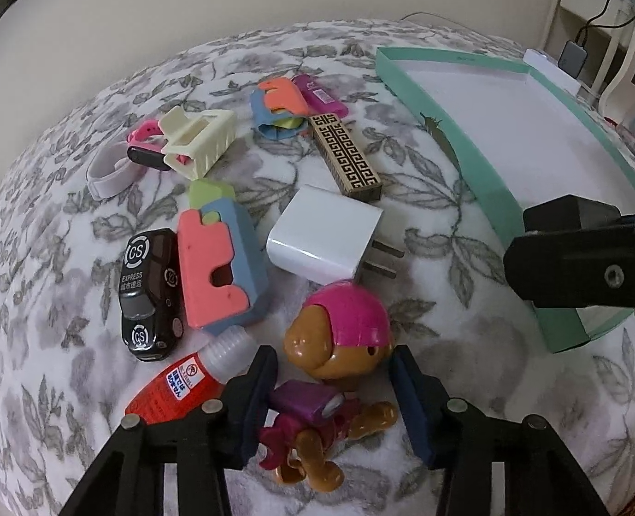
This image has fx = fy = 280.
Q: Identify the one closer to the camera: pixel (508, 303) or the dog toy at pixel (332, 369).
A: dog toy at pixel (332, 369)
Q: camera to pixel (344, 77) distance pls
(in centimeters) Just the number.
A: 24.4
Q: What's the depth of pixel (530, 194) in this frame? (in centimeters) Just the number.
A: 15.7
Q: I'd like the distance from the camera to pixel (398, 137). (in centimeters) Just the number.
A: 19.0
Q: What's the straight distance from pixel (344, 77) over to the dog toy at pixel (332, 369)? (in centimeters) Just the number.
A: 27.0
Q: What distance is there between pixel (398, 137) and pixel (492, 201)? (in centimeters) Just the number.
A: 8.5
